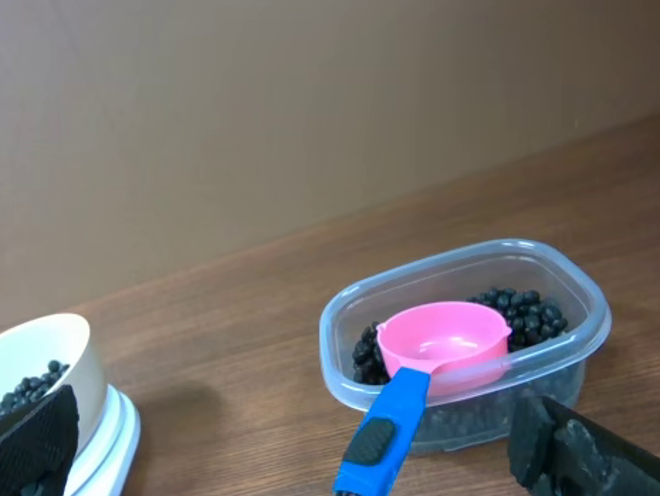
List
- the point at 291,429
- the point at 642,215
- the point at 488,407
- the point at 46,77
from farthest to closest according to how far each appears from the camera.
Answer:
1. the point at 46,77
2. the point at 642,215
3. the point at 291,429
4. the point at 488,407

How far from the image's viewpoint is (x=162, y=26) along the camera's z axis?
20.08 inches

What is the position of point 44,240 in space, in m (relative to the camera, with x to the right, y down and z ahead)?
(-0.398, -0.010, 0.615)

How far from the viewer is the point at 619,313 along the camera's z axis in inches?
13.29

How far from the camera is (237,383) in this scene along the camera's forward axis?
0.396 metres

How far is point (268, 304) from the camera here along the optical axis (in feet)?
1.619

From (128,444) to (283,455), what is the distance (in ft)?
0.408

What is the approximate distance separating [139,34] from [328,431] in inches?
18.55

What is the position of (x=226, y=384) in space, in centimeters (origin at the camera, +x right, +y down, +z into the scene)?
(-9.2, 12.0, 40.1)

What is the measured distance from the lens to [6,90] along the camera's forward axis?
0.526 m

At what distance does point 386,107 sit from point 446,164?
111mm

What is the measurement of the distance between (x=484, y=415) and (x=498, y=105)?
0.438 meters

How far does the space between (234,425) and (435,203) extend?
1.176 ft

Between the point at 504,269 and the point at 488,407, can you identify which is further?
the point at 504,269

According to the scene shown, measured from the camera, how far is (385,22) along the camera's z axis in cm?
52.8

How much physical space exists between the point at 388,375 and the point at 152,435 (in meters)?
0.211

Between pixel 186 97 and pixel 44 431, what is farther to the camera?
pixel 186 97

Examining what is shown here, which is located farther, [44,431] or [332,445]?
[332,445]

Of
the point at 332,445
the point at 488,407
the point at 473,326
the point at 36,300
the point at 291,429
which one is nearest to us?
the point at 488,407

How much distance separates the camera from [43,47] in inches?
20.05

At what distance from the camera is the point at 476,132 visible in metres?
0.595

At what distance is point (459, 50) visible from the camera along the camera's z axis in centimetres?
54.8

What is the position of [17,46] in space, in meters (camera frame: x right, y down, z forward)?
(-0.361, -0.233, 0.506)
